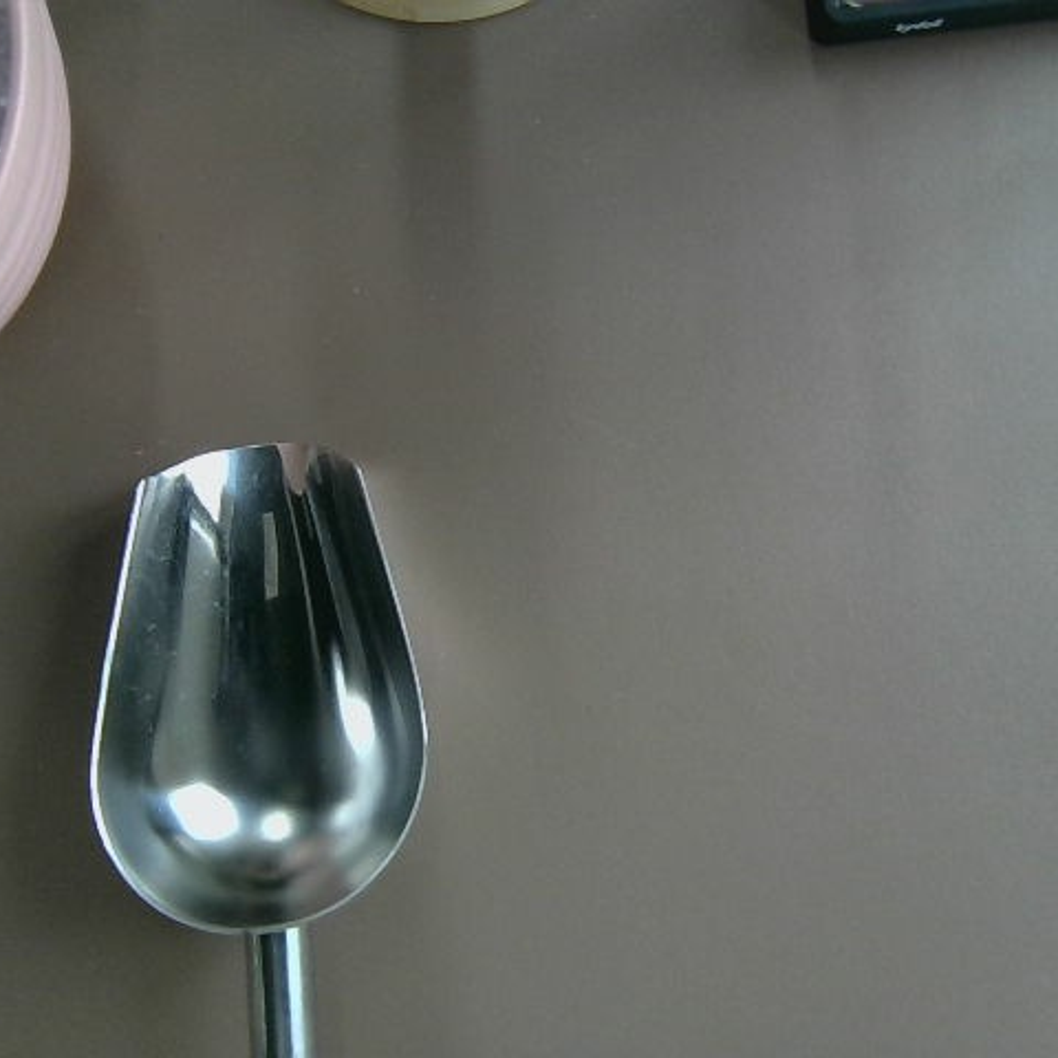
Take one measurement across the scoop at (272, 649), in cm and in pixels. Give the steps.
Real size ~ 14.3 cm
Endpoints: (237, 932), (297, 449)
Size in the image = sqrt((297 - 237)**2 + (932 - 449)**2) = 487 px
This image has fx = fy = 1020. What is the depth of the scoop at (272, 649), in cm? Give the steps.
Distance from the camera = focal length * real size / size in the image = 1020 * 14.3 / 487 = 30.0 cm
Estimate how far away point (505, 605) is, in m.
0.333
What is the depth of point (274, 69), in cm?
33.4
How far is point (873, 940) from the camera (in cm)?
33.4
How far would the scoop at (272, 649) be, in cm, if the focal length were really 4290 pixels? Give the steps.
Distance from the camera = focal length * real size / size in the image = 4290 * 14.3 / 487 = 126.0 cm
